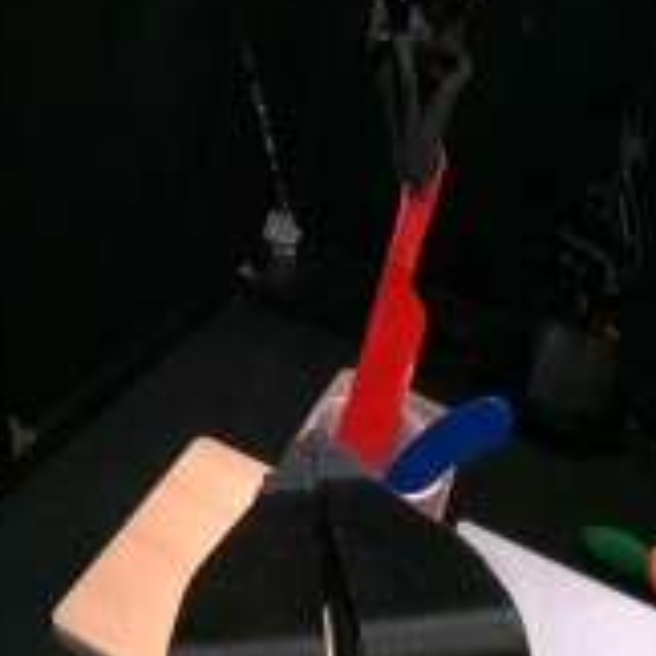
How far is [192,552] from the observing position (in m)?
0.36

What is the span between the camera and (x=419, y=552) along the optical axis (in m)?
0.09

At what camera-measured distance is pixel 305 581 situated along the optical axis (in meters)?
0.08

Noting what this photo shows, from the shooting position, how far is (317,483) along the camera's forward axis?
0.414 ft

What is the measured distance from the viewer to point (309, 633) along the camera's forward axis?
0.07 m

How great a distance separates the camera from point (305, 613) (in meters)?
0.07

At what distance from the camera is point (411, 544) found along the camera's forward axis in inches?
3.79

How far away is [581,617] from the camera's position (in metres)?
0.07

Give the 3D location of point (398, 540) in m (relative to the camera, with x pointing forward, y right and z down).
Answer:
(0.098, 0.011, 0.025)

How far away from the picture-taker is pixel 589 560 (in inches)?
24.41
